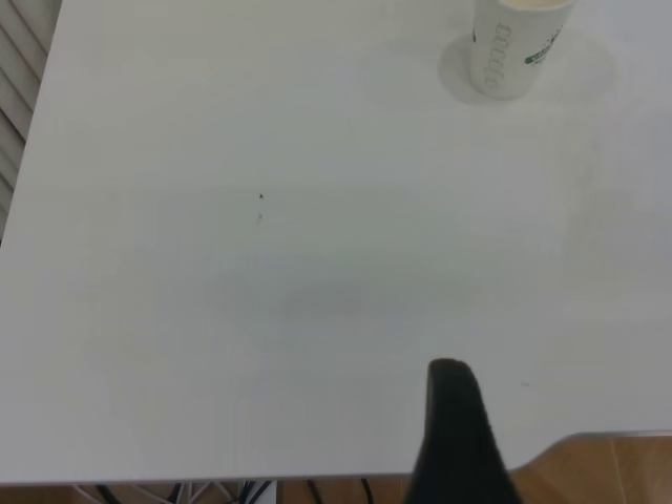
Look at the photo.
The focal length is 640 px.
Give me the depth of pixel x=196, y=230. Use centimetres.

Approximately 53.8 centimetres.

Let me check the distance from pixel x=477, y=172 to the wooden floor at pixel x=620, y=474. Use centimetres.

Close to 91.2 centimetres.

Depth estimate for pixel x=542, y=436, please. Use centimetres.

Pixel x=542, y=436 sits about 45.9 centimetres away.

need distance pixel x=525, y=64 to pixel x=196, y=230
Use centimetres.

I'd say 30.7 centimetres.

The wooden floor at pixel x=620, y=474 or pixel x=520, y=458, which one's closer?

The nearer one is pixel x=520, y=458.

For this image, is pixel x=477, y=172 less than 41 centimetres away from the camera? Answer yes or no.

No

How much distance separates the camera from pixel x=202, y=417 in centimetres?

47.0 centimetres, roughly.

